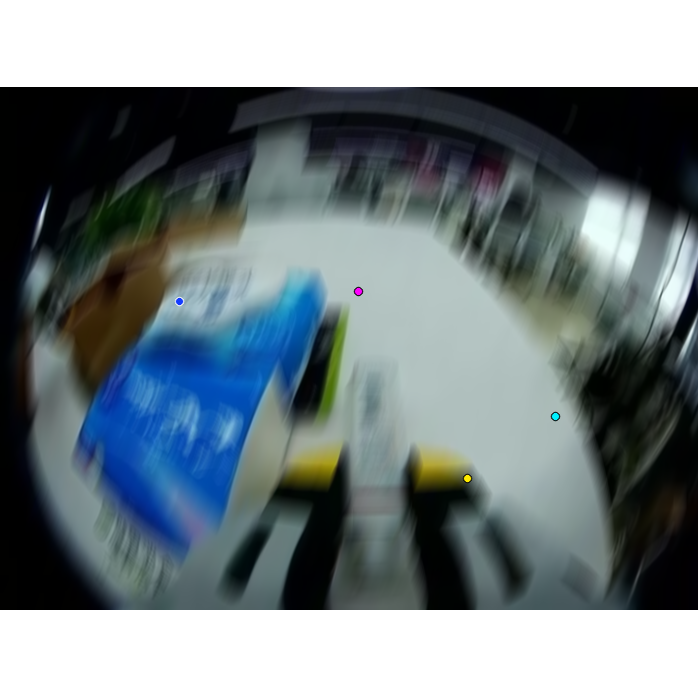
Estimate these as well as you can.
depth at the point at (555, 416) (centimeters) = 15.2
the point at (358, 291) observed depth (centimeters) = 28.0
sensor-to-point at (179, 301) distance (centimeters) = 12.4
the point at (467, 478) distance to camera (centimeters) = 7.6
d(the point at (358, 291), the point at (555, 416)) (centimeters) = 26.3
